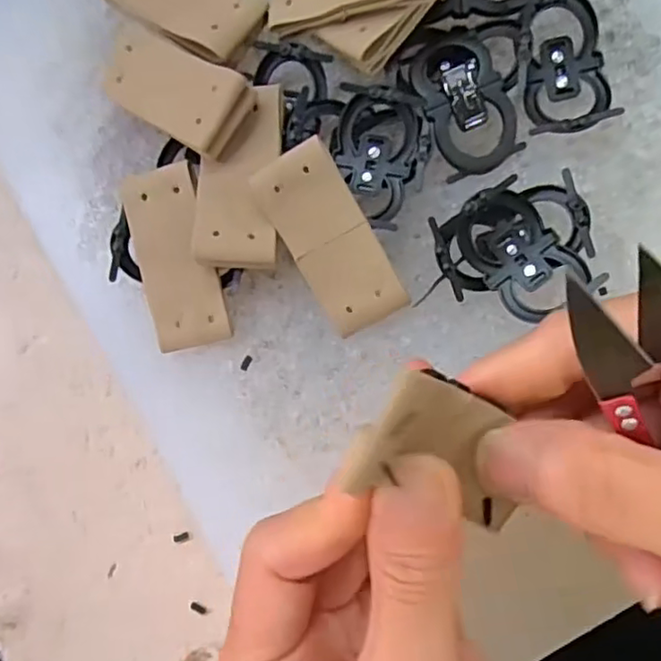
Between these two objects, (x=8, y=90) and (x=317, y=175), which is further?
(x=8, y=90)

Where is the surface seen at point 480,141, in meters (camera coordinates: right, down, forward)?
(0.050, -0.063, 0.212)

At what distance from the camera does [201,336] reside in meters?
0.222

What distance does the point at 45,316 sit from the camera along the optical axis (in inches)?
10.26

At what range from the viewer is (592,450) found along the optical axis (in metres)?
0.133

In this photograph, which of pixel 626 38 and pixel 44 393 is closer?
pixel 626 38

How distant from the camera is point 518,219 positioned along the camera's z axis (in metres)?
0.208

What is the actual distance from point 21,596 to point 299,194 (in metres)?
0.189

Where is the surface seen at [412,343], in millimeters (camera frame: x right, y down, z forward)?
(28, 4, 214)

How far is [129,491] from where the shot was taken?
0.246 m

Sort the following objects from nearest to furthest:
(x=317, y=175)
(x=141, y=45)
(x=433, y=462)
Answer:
(x=433, y=462) < (x=317, y=175) < (x=141, y=45)

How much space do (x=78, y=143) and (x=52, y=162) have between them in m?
0.013

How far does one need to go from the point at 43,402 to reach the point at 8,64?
13.6 cm

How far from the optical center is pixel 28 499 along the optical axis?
0.827 ft

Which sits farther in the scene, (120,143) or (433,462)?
(120,143)

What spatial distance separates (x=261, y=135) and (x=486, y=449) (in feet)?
0.428

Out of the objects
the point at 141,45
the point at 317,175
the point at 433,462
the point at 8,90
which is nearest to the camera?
the point at 433,462

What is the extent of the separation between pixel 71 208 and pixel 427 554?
18.6 centimetres

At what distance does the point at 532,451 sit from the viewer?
0.459ft

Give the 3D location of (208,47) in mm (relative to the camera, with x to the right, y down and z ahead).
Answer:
(-43, -99, 223)

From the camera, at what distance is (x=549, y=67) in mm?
215

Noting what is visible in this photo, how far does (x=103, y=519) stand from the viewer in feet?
0.809
